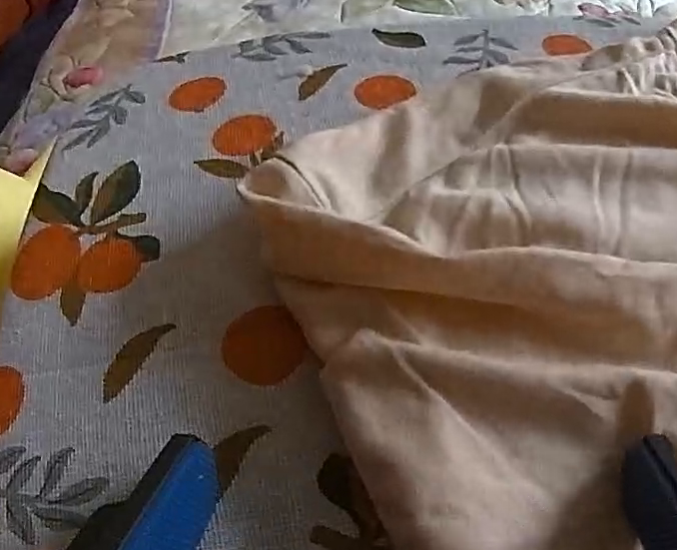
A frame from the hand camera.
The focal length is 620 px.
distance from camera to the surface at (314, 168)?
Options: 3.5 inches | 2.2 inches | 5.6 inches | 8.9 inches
5.6 inches
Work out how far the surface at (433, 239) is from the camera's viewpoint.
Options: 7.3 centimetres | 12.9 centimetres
12.9 centimetres
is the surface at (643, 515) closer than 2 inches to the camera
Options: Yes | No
No
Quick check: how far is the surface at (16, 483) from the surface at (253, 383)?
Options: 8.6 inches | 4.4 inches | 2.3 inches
2.3 inches
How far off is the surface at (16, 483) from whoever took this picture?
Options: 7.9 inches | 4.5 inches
4.5 inches
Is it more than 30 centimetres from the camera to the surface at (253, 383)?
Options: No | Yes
No
